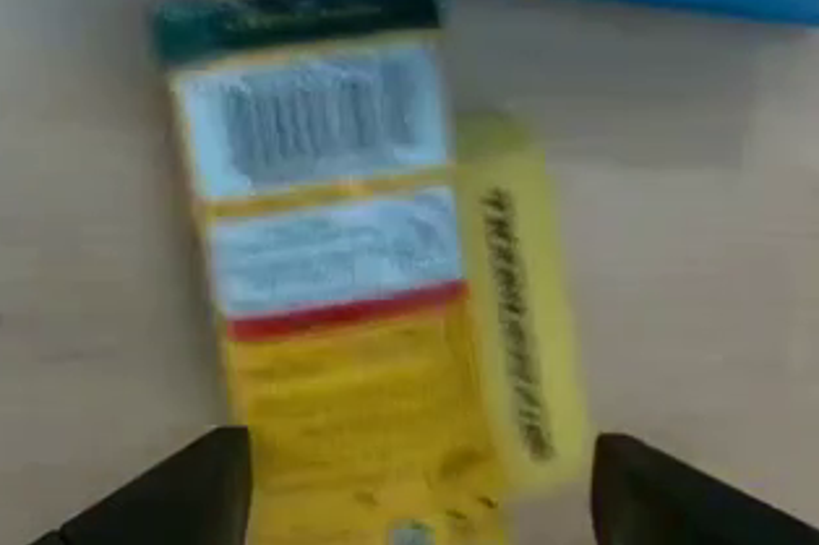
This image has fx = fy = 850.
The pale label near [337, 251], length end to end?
~3.3 cm.
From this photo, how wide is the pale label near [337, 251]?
~1.3 cm.
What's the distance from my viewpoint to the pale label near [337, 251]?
~11.0 cm.
